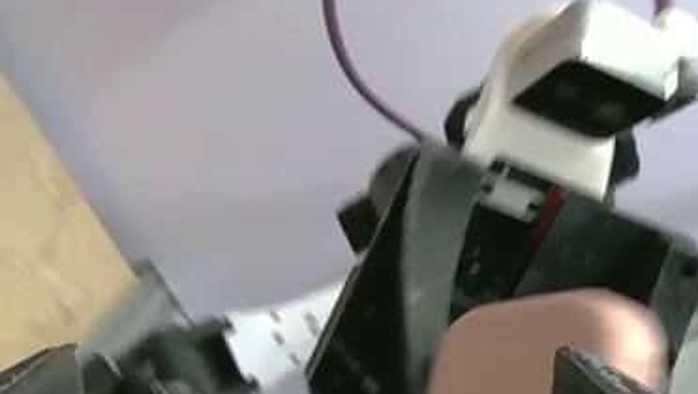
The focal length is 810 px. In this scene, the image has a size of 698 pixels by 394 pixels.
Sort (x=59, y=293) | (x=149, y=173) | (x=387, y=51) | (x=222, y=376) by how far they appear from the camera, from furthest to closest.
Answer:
(x=149, y=173)
(x=387, y=51)
(x=59, y=293)
(x=222, y=376)

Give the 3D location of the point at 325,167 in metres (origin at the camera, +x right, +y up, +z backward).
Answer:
(-0.024, 0.029, -0.834)

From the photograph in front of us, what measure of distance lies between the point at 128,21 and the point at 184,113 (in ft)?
0.343

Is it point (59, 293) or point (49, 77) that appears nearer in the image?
point (59, 293)

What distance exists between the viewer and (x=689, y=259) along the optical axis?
0.935 feet

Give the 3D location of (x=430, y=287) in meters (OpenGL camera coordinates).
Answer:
(0.026, -0.029, -0.252)

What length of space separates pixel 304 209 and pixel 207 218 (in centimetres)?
10.6

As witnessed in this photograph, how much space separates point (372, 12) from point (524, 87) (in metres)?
0.517

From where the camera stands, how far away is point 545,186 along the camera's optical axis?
0.951 feet

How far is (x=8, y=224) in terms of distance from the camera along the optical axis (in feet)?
2.133

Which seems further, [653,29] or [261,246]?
[261,246]

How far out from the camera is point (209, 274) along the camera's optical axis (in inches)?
34.52

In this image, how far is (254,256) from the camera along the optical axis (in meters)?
0.878

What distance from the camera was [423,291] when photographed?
0.252 meters

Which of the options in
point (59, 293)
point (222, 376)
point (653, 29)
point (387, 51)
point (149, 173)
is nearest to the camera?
point (653, 29)

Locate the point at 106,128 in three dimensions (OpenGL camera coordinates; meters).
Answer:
(-0.252, 0.070, -0.840)

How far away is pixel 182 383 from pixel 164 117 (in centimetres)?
36.5

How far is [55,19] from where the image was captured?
0.813m

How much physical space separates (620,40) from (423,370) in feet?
0.406

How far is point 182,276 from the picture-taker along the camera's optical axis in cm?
88.3

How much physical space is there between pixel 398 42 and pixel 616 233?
1.735ft

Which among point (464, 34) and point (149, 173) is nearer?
point (464, 34)

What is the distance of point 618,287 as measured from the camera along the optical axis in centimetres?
29.3
